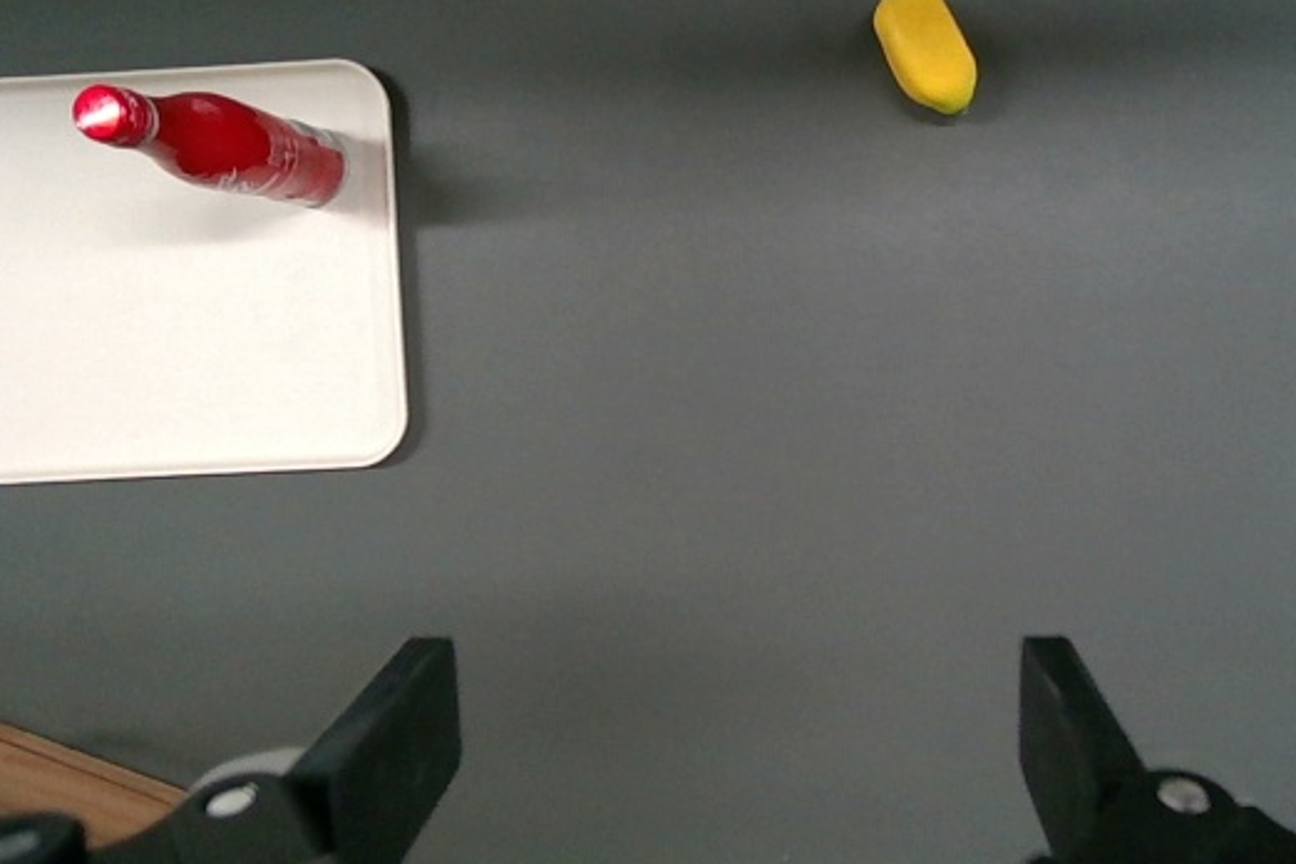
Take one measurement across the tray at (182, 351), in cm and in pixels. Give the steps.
Physical size: about 26.9 cm
Edge pixels: (179, 69), (197, 473)
Size in pixels = sqrt((197 - 179)^2 + (473 - 69)^2) = 404 px
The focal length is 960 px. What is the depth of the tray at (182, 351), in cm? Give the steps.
Depth = focal length * physical size / size in pixels = 960 * 26.9 / 404 = 63.9 cm
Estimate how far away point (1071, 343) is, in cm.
62.6
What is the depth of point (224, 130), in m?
0.502
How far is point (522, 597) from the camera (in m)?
0.632
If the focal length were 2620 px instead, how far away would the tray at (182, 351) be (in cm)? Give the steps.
Depth = focal length * physical size / size in pixels = 2620 * 26.9 / 404 = 174.5 cm
